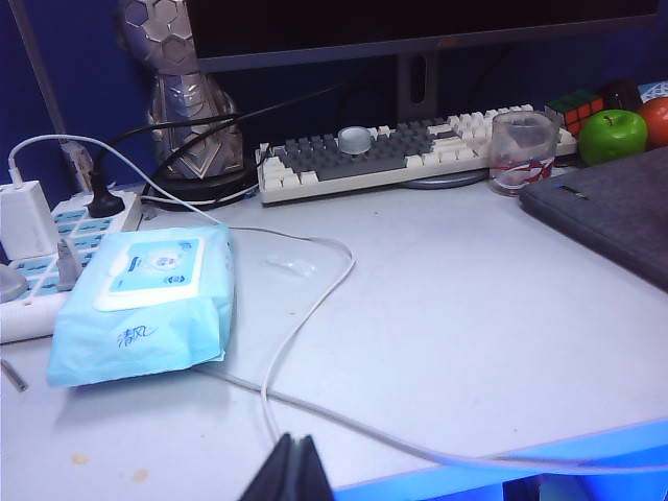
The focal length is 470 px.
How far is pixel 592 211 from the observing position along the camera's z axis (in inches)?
19.39

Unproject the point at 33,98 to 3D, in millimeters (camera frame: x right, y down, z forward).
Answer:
(-408, -202, 627)

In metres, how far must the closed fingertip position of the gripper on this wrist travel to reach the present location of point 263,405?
0.23

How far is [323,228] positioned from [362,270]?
112mm

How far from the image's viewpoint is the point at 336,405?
1.036 feet

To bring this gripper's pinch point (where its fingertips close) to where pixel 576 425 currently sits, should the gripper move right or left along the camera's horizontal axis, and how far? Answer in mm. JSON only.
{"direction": "right", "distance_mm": 151}

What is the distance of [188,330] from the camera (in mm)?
328

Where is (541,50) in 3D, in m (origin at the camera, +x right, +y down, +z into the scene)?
(0.317, -0.322, 0.761)

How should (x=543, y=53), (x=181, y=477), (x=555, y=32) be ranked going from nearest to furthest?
(x=181, y=477) < (x=555, y=32) < (x=543, y=53)

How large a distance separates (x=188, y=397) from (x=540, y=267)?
0.33 metres

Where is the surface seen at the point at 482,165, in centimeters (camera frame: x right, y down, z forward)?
(18.8, -11.6, 63.9)

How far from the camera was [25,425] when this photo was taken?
12.57 inches

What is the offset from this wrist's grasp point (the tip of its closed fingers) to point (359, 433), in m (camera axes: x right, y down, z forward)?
(0.020, 0.075, 0.199)

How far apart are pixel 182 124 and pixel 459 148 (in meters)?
0.37

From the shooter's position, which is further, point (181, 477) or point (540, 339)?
point (540, 339)

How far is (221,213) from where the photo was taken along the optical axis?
0.62 m

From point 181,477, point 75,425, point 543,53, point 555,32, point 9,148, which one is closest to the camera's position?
point 181,477

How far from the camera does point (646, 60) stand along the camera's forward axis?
814mm

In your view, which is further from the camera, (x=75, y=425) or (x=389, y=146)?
(x=389, y=146)

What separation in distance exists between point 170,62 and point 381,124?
0.34 metres

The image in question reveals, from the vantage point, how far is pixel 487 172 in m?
0.65

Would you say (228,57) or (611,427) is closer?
(611,427)

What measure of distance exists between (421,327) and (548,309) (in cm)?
10.6

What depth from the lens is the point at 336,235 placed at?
53.9 cm

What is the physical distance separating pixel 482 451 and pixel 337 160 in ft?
1.48

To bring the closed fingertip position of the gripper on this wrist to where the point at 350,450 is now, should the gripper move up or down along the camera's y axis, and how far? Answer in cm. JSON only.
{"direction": "down", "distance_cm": 8.0}

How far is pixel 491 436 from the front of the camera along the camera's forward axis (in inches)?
11.22
